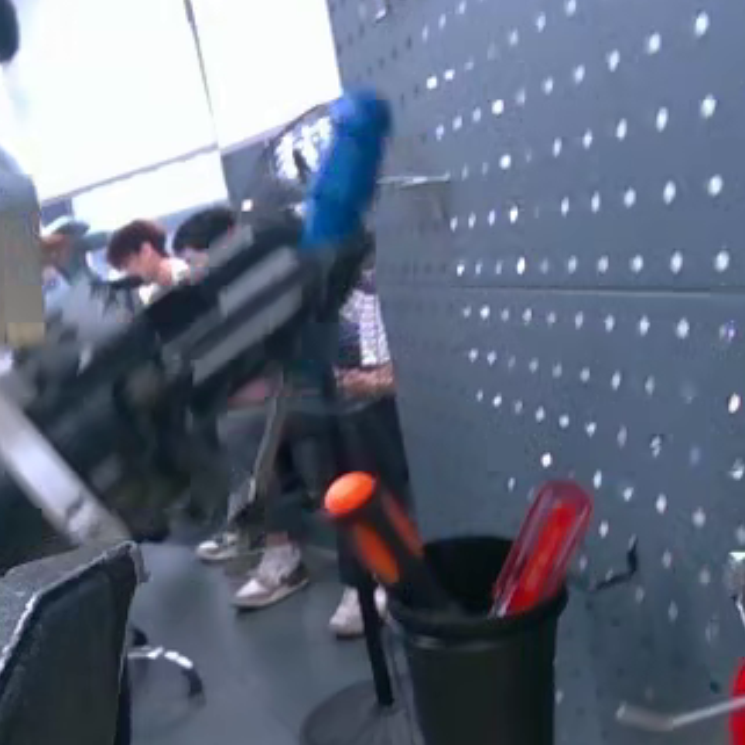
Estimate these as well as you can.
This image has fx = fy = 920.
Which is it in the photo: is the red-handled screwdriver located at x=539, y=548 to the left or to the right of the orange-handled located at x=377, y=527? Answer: right
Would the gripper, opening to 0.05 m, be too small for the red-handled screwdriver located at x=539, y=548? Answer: no
